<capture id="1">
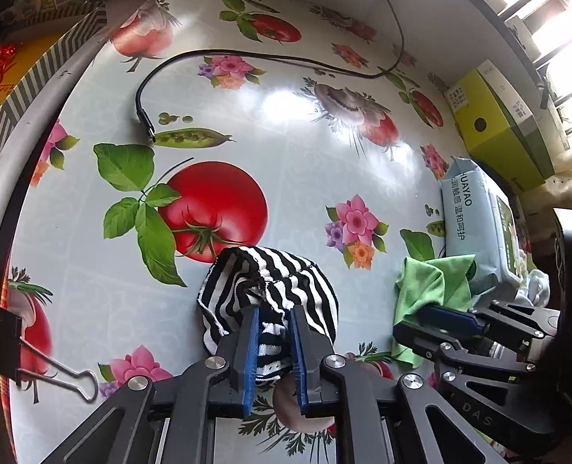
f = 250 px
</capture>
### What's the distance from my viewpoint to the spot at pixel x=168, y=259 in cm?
Approximately 13.5cm.

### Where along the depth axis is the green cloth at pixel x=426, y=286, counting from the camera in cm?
Approximately 18.0cm.

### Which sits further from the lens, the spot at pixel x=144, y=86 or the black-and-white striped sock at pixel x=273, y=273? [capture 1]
The spot at pixel x=144, y=86.

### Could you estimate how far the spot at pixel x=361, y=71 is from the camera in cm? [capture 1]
Approximately 26.6cm.

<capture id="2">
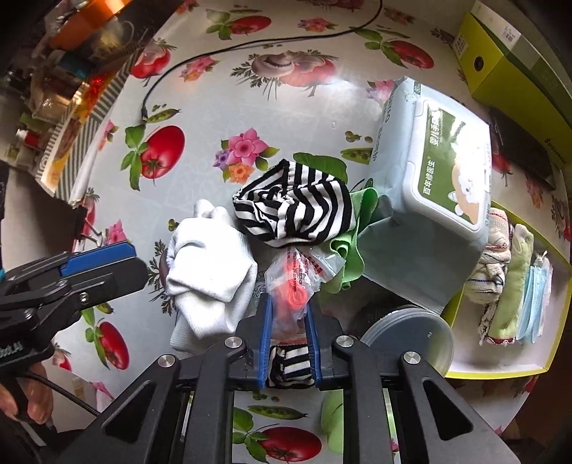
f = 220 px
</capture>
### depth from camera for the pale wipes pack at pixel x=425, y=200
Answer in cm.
Approximately 10.2cm.

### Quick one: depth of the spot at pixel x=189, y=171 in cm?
Approximately 19.7cm.

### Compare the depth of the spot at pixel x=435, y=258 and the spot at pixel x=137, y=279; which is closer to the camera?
The spot at pixel x=137, y=279.

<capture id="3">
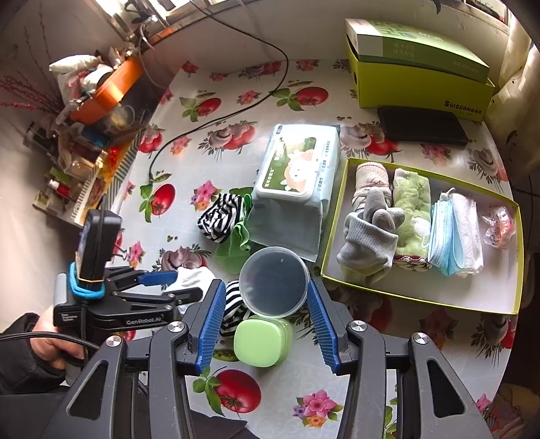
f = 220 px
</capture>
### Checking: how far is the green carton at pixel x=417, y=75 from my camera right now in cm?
Approximately 22.8cm.

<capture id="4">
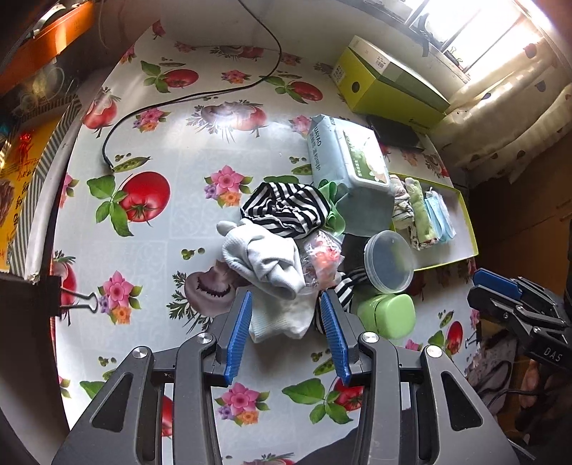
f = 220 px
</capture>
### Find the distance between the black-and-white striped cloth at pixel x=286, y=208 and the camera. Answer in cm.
Approximately 23.5cm.

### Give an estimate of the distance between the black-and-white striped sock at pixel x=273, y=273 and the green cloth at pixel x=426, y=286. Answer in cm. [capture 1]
Approximately 13.5cm.

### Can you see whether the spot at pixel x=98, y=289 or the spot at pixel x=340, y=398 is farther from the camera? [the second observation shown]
The spot at pixel x=340, y=398.

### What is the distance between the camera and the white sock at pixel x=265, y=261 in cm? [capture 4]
Approximately 17.0cm.

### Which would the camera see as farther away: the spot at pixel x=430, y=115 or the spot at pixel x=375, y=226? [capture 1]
The spot at pixel x=430, y=115.

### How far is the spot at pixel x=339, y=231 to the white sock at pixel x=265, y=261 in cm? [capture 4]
Approximately 10.5cm.

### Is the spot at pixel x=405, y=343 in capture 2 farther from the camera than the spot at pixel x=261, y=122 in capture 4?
No.

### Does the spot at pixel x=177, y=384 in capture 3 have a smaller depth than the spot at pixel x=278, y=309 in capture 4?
Yes.

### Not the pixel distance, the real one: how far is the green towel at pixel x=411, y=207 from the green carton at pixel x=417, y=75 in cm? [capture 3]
Approximately 23.0cm.

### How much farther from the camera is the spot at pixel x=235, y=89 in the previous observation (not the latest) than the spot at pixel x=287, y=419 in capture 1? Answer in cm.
33.4cm.

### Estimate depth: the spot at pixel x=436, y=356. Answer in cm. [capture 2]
Approximately 10.1cm.

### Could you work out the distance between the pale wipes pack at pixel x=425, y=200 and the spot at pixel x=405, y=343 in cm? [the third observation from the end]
Approximately 8.3cm.

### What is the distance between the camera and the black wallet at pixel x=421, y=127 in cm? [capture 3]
Approximately 27.0cm.

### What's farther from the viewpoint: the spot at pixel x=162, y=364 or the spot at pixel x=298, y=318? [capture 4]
The spot at pixel x=298, y=318.

